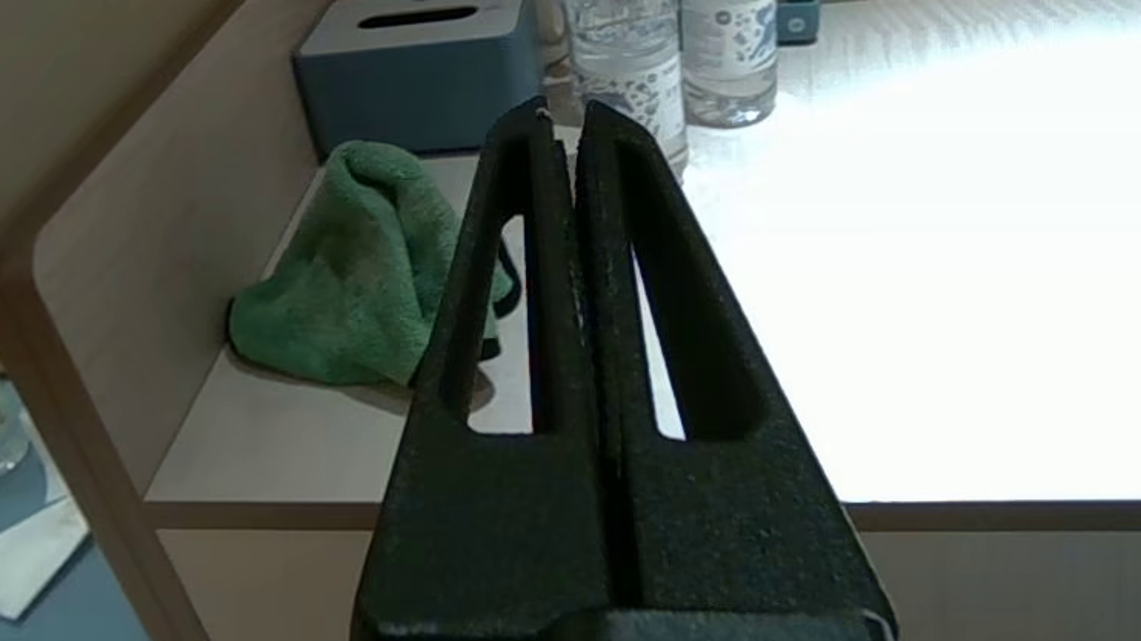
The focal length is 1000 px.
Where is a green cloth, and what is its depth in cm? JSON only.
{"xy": [359, 269], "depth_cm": 53.8}
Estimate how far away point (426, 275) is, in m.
0.525
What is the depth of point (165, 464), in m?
0.505
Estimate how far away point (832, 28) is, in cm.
81.0
